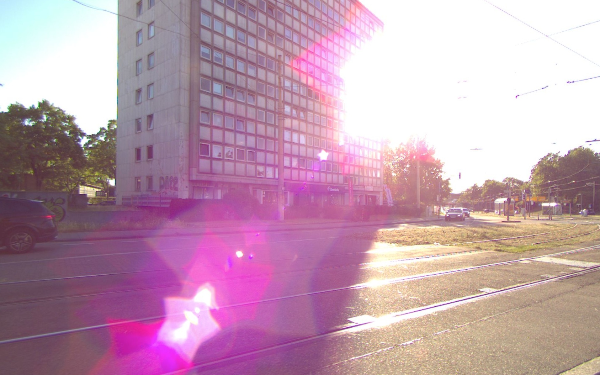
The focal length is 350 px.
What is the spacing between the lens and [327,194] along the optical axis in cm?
4975

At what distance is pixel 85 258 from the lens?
8.58 metres

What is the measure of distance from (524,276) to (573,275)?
1137 mm

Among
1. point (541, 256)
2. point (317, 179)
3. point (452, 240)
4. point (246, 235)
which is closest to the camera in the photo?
point (541, 256)

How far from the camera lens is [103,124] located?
45.8 meters

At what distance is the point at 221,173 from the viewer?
1345 inches

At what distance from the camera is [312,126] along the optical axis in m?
45.7

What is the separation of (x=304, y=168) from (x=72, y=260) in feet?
120

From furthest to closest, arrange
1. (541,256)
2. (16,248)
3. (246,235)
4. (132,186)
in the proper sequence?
(132,186) → (246,235) → (16,248) → (541,256)

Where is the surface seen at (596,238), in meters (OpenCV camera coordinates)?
(12.57, 2.08, 15.09)

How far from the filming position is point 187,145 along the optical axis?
31.9 metres

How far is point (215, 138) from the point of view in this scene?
111 feet

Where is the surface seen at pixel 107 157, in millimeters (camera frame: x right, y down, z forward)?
(-23653, -3489, 42546)

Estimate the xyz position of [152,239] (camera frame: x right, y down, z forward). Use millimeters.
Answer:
(-5976, 2006, 13990)

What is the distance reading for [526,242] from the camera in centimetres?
1287

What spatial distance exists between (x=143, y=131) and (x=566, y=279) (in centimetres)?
3582

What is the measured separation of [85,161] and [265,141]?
81.8 feet

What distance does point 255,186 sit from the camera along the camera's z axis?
123 feet

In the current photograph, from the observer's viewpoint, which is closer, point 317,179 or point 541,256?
point 541,256

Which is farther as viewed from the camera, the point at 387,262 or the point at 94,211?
the point at 94,211

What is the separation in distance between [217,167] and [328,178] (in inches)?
741

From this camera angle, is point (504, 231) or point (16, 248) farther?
point (504, 231)

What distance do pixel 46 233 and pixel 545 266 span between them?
13.7 m
